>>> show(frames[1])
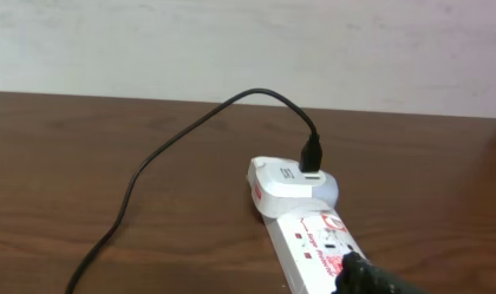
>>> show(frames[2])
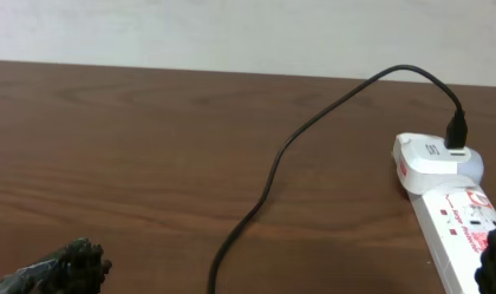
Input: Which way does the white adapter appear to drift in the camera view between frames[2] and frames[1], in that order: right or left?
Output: left
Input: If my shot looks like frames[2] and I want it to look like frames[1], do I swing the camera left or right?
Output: right
